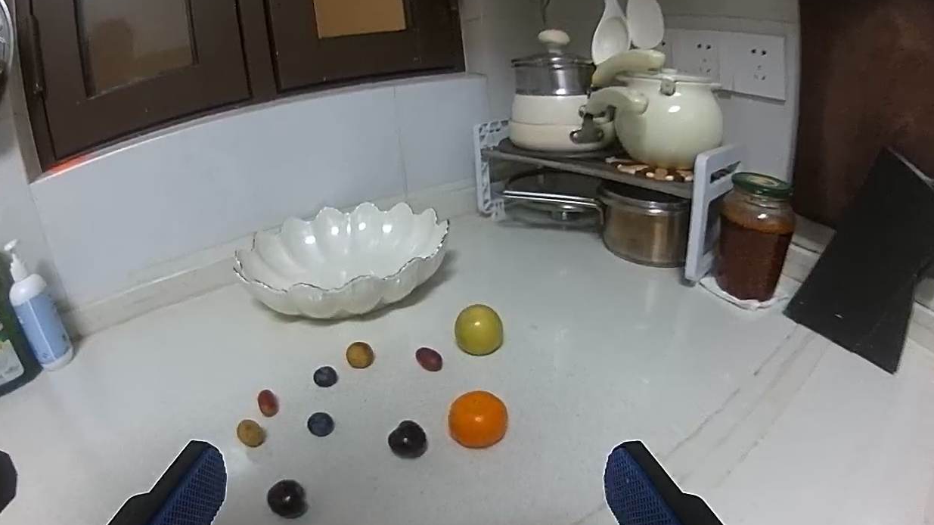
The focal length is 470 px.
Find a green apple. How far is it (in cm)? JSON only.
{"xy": [478, 329], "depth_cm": 44.1}
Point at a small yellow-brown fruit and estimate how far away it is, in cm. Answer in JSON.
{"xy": [359, 353], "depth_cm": 45.4}
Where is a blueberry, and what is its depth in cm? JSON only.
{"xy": [326, 376], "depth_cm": 43.5}
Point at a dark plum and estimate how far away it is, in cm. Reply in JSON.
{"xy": [408, 439], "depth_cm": 34.1}
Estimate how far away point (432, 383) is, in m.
0.428
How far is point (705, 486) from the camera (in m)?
0.275
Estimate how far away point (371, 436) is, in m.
0.374
